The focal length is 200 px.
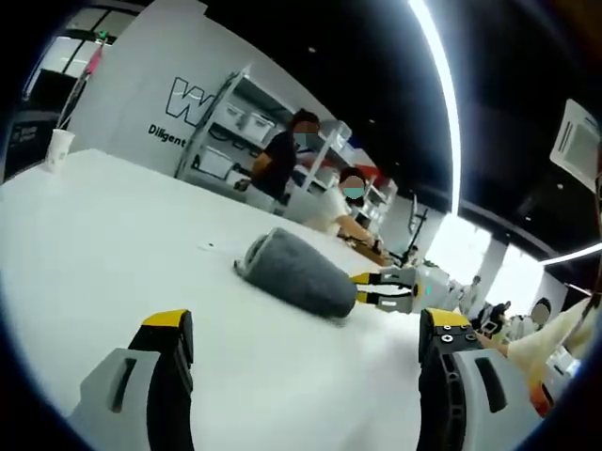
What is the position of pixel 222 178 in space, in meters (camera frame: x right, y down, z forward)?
(-0.955, -0.543, 2.140)

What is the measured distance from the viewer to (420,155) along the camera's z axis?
3.308 metres

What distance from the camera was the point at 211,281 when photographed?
0.797ft

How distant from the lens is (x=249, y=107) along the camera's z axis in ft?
7.318

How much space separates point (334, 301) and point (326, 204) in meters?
1.295

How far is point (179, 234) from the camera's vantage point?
0.310 metres

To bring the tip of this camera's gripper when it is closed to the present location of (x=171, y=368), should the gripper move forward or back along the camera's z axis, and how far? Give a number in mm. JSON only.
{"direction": "back", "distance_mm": 73}

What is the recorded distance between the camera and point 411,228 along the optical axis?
6.290 ft

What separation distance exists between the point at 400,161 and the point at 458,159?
1.913 meters

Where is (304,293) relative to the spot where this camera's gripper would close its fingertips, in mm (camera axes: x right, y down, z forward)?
(2, 53, 168)

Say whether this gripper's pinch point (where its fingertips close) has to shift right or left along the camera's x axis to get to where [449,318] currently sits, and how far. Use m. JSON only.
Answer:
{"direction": "right", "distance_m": 0.085}

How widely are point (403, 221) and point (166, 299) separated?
5.749m

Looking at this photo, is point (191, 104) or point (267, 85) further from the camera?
point (267, 85)

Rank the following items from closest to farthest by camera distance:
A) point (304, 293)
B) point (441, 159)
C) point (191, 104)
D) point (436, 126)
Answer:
point (304, 293)
point (191, 104)
point (436, 126)
point (441, 159)

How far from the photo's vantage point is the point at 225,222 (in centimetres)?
53.7

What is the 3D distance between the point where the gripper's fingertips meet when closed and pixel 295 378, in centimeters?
10.0

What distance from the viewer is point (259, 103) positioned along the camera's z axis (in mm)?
2184

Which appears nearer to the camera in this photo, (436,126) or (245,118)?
(245,118)

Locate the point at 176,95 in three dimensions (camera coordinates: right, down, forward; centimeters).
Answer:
(-151.0, -153.5, 160.3)

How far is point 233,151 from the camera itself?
8.039 ft

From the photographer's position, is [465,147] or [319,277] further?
[465,147]

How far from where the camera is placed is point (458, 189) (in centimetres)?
296.5

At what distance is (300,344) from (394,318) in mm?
325

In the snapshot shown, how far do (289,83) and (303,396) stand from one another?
3321 millimetres

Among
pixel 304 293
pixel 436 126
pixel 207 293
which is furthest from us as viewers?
pixel 436 126

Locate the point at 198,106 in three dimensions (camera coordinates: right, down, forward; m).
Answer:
(-1.301, -1.453, 1.860)

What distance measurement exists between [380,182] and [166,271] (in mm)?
5439
